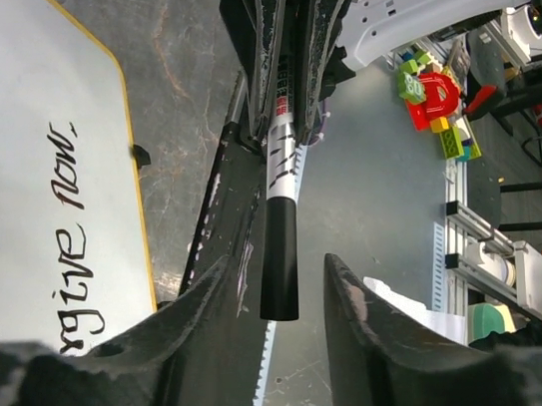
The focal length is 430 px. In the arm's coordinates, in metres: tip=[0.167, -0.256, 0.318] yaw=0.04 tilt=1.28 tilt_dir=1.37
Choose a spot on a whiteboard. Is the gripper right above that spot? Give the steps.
Whiteboard: pixel (2, 250)
Spot straight below the gripper: (278, 261)
Error right in the picture: about -0.068 m
Error up in the picture: about 0.024 m
Picture right, in the arm's axes = (cos(yaw), sin(yaw)) = (cos(0.04), sin(0.04)) = (0.999, 0.040)
Picture up, in the arm's axes = (-sin(yaw), cos(yaw)) = (-0.040, 0.999)
Move = error right * picture right + error up * picture up = -0.068 * (0.999, 0.040) + 0.024 * (-0.040, 0.999) = (-0.069, 0.021) m
Target = tip + move = (0.167, -0.256) + (-0.069, 0.021) = (0.098, -0.235) m
Distance to move = sqrt((-0.069)^2 + 0.021^2) = 0.072 m
Lined up (within 0.02 m)? 0.072 >= 0.02, so no
